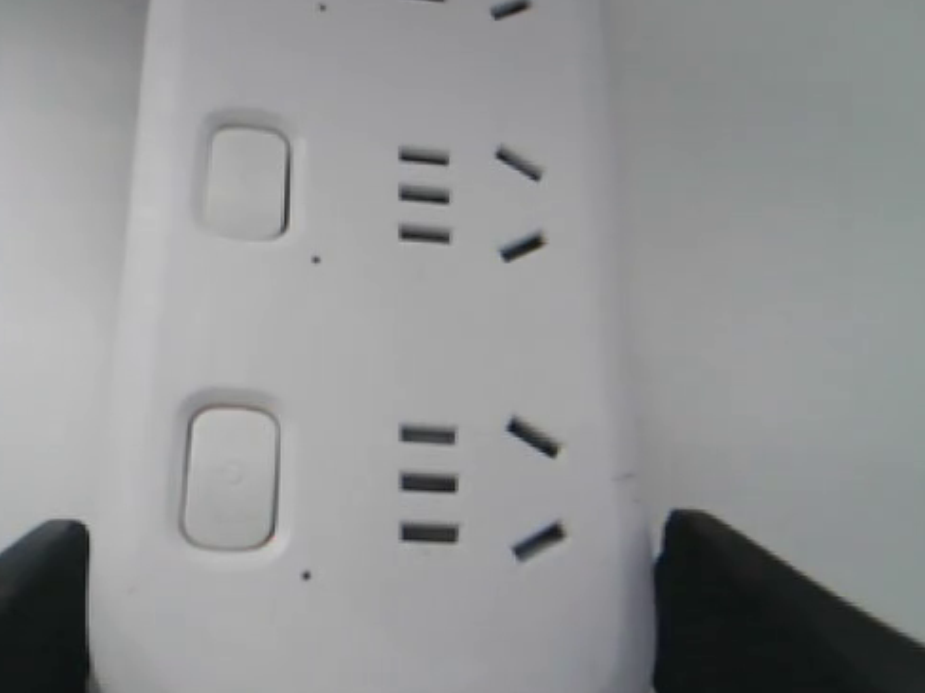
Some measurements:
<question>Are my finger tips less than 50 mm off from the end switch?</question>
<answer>Yes</answer>
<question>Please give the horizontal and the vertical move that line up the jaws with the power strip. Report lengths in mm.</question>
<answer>Left 1 mm and up 6 mm</answer>
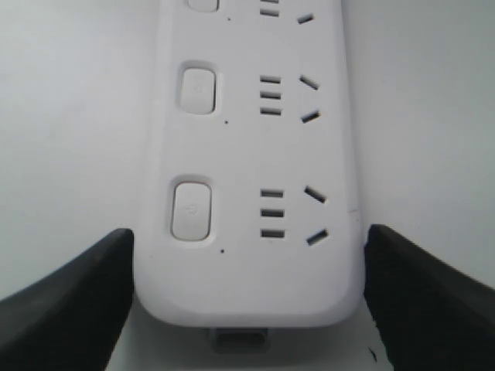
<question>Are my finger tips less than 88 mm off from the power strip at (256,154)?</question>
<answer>Yes</answer>
